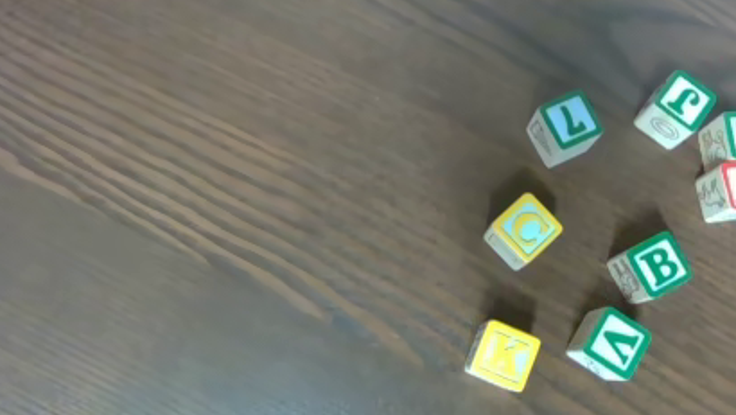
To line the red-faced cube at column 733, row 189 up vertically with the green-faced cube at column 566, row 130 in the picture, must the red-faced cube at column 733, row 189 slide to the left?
yes
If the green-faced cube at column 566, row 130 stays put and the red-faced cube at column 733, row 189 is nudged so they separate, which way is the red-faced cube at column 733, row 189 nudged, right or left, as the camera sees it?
right
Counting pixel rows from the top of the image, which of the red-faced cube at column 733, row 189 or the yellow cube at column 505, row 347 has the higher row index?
the yellow cube
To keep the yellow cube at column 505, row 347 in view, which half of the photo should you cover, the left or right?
left
